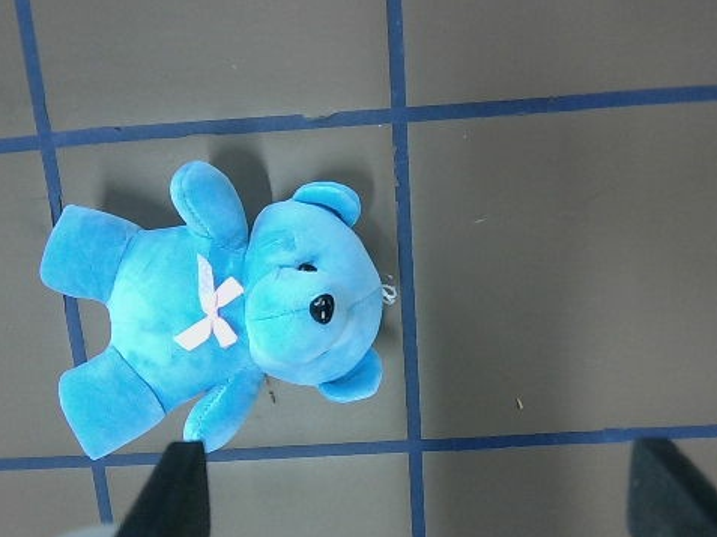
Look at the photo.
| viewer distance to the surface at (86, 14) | 45.3 cm |
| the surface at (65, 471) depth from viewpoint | 50.3 cm |
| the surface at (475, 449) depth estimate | 49.1 cm |
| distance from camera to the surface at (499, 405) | 48.6 cm |
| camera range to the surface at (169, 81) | 45.8 cm |
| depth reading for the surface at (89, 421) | 41.4 cm |
